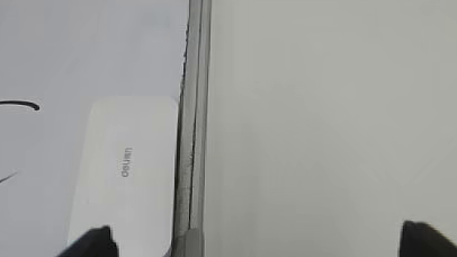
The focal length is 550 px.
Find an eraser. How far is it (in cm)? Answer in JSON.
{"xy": [126, 179], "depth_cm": 34.7}
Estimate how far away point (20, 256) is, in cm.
35.0
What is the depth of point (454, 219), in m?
0.39
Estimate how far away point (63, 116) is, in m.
0.42
